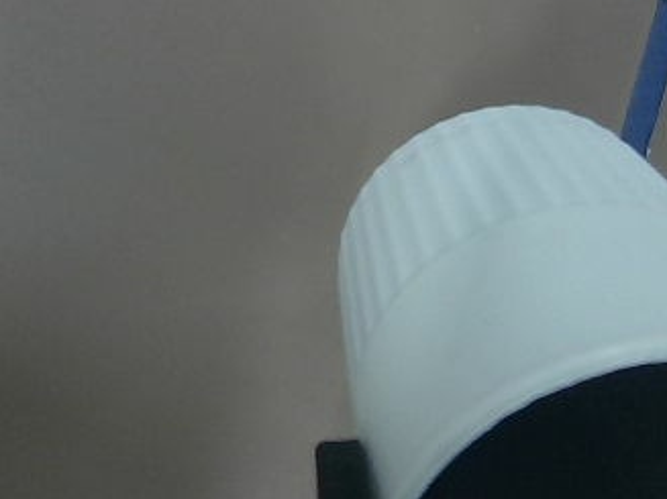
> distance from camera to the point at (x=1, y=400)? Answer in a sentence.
Relative to the camera, the point at (x=1, y=400) sits at a depth of 26.5 cm.
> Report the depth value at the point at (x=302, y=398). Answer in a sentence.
In camera coordinates, the point at (x=302, y=398) has a depth of 28.0 cm.
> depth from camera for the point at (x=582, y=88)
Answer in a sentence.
The image puts the point at (x=582, y=88) at a depth of 28.7 cm.
